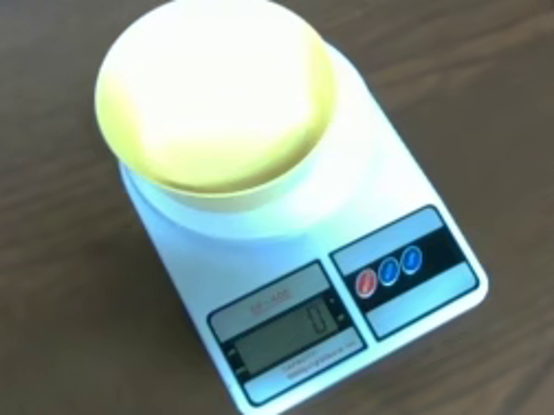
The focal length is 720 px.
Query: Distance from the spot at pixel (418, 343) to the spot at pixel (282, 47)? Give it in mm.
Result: approximately 177 mm
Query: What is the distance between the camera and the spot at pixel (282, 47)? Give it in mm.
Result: approximately 399 mm
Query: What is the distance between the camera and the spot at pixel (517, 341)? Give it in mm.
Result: approximately 380 mm
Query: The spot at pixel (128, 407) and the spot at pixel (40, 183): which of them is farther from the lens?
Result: the spot at pixel (40, 183)
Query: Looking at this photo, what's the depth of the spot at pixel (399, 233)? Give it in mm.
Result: approximately 392 mm
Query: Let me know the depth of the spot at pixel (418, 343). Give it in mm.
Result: approximately 384 mm
